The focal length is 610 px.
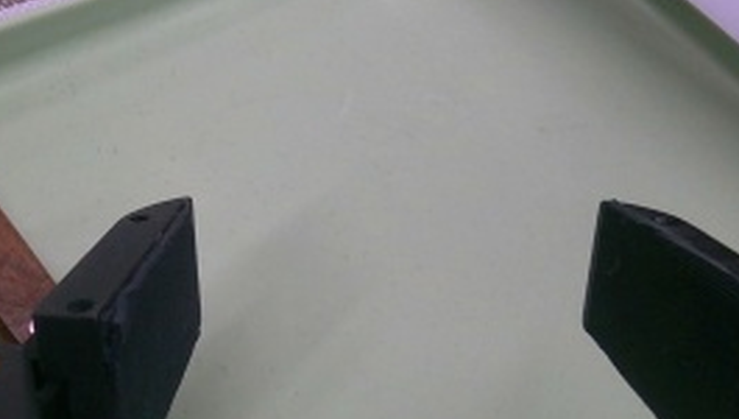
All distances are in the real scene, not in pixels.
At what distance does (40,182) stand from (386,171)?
0.10 m

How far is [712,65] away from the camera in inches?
13.62

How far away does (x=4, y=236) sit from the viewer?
0.388 feet

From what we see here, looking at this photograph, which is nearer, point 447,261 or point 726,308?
point 726,308

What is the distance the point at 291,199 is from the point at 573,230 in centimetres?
10.5

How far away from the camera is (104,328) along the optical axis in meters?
0.06

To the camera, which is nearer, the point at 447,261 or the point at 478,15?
the point at 447,261

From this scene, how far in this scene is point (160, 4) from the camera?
0.604 ft

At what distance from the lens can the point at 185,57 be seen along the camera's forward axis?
0.18 meters

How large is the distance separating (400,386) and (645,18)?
0.28 m

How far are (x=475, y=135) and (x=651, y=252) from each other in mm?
136

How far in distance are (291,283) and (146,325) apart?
0.08m

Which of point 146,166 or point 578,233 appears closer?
point 146,166

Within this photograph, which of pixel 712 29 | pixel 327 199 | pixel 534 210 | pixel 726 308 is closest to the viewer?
pixel 726 308

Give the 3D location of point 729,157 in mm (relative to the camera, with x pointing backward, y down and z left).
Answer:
(-297, -24, -170)

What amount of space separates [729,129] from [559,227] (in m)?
0.16

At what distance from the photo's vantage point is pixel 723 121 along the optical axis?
0.32 meters

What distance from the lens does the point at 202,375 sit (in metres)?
0.13

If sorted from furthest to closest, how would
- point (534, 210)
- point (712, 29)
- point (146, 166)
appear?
point (712, 29)
point (534, 210)
point (146, 166)

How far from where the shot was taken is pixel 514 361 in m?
0.17

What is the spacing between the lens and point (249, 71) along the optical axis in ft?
0.62

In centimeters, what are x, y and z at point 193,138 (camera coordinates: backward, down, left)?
(-16.6, -2.0, 4.9)

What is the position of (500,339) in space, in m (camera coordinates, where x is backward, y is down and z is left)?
(-0.175, 0.037, -0.037)
